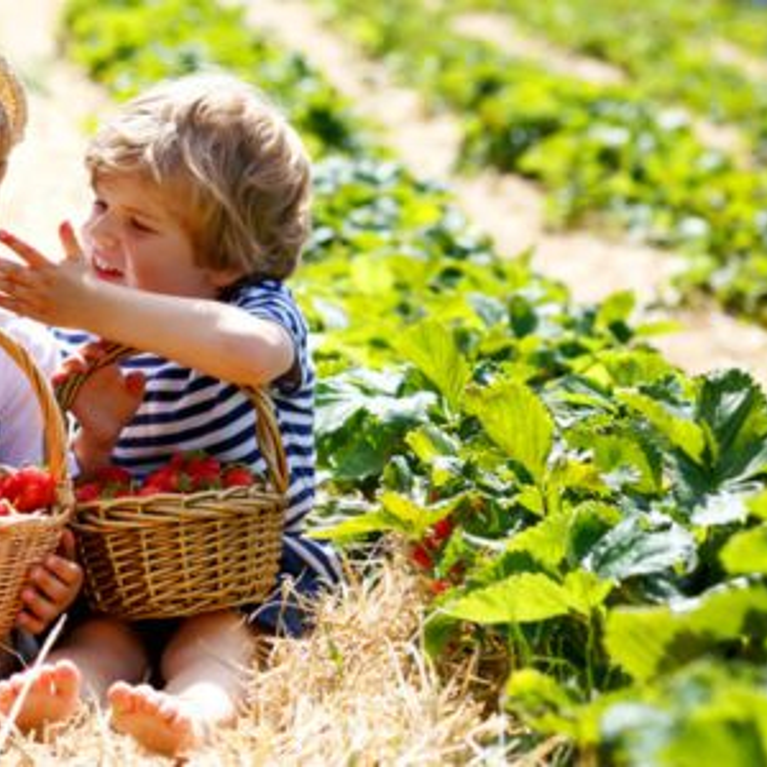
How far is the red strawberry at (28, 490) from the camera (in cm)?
323.4
